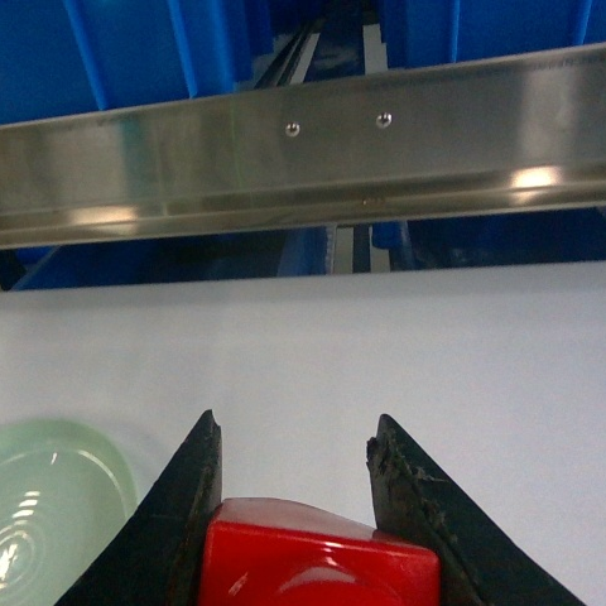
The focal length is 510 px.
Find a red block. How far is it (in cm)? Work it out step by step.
Position in the image: (274, 552)
Edge pixels: (205, 552), (432, 552)
Size in the image = 432 − 205 = 227 px
Actual size ≈ 3.1 cm
Distance = focal length × actual size / size in the image = 510 × 3.1 / 227 = 7.0 cm
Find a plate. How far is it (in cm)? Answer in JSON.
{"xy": [10, 518], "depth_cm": 32.4}
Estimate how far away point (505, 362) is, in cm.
34.7
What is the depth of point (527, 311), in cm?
37.5
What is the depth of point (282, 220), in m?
0.367
